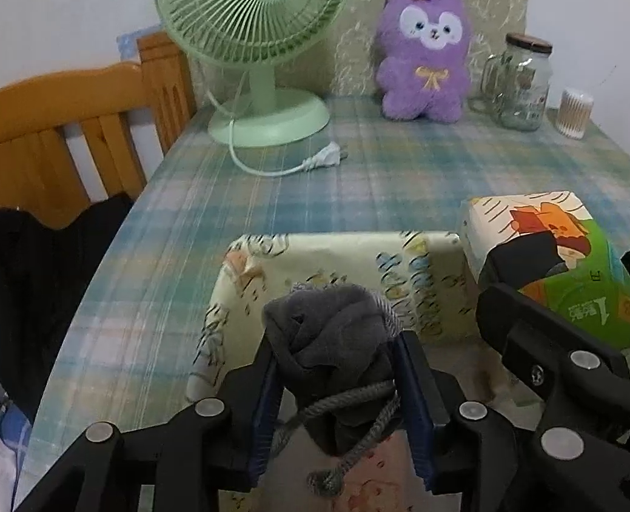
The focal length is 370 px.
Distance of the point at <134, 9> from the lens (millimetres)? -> Approximately 452 millimetres.
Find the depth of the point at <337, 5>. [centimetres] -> Approximately 35.2 centimetres.
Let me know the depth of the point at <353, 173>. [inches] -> Approximately 15.6 inches.
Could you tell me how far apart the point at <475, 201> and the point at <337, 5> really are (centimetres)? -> Approximately 34.9 centimetres.
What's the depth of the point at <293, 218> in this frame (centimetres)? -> Approximately 34.7 centimetres.
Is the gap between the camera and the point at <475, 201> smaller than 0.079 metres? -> No.
